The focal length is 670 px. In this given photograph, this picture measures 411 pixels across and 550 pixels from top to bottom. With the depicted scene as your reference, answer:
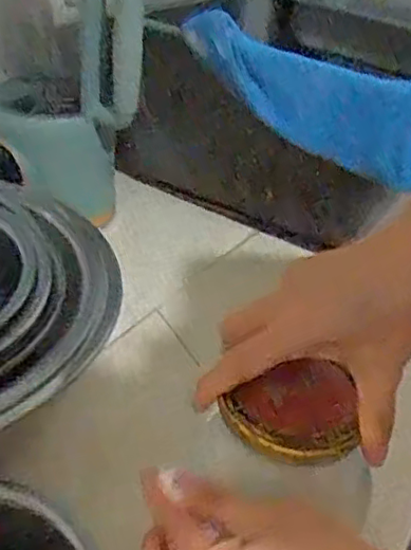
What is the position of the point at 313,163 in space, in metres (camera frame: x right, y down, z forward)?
(0.123, -0.127, 0.759)

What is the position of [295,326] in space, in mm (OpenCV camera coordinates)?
(48, 27, 357)

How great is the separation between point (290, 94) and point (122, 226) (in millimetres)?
247

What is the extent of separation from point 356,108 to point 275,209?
14.7 centimetres

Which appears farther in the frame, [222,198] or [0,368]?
[222,198]

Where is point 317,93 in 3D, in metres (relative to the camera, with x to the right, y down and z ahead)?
(0.123, -0.199, 0.729)

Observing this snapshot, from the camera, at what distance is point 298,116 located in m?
0.74

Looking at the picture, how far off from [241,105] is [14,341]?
0.40m

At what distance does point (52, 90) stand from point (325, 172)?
1.045 feet

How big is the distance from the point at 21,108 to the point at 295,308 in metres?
0.49

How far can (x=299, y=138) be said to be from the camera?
748 millimetres

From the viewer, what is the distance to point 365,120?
74.1cm

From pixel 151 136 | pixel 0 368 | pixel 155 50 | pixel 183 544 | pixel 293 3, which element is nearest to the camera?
pixel 183 544

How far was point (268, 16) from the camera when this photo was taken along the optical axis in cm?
108.9

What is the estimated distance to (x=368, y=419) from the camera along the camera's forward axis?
348 mm

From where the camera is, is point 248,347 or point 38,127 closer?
point 248,347

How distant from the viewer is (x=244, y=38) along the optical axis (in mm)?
684

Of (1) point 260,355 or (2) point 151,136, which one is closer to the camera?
(1) point 260,355

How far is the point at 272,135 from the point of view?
74.7 cm

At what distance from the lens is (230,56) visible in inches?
27.34

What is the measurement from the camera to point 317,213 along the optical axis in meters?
0.78

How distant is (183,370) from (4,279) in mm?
207

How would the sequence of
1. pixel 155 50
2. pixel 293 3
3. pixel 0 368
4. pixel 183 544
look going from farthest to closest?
pixel 293 3 → pixel 155 50 → pixel 0 368 → pixel 183 544
